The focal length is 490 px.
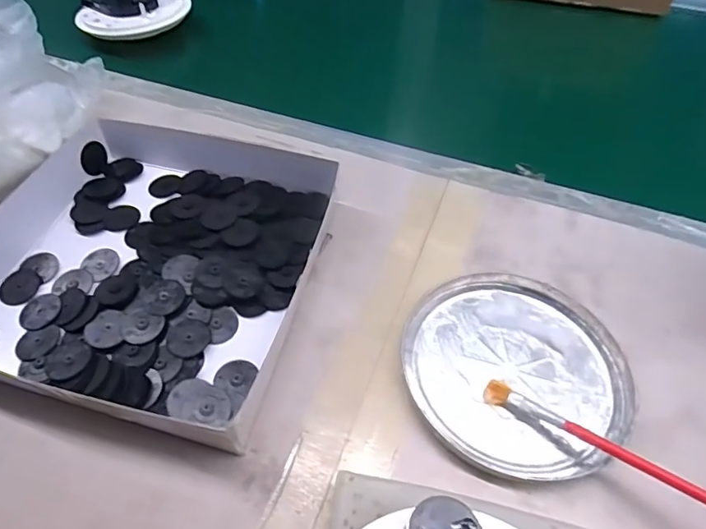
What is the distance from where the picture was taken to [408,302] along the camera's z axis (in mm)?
326

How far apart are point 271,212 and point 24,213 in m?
0.174

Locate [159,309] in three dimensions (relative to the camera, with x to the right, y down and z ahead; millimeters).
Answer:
(-123, 28, 302)

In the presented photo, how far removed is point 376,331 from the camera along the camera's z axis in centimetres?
31.2

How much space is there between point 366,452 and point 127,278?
7.61 inches

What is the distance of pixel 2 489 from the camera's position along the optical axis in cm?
24.8

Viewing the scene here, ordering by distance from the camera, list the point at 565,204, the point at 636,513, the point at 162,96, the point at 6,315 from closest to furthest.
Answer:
the point at 636,513, the point at 6,315, the point at 565,204, the point at 162,96

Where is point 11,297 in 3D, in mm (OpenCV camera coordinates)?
(-228, 22, 311)

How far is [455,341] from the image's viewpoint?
31.1cm

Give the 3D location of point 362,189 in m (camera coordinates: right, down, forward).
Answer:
(0.007, -0.060, 0.392)

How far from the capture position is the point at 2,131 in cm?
33.5

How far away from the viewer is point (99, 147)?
38.5 centimetres

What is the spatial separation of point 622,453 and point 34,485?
30.4 cm

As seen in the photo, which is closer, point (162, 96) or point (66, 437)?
point (66, 437)

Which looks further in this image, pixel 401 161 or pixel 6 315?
pixel 401 161

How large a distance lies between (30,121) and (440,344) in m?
0.339

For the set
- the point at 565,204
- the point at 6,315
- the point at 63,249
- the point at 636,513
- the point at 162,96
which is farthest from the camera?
the point at 162,96

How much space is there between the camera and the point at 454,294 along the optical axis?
33.2 centimetres

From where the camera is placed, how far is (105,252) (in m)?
0.337

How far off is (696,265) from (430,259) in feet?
0.600

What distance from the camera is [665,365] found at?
308mm

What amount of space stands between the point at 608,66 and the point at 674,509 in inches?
26.32

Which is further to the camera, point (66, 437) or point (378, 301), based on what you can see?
point (378, 301)
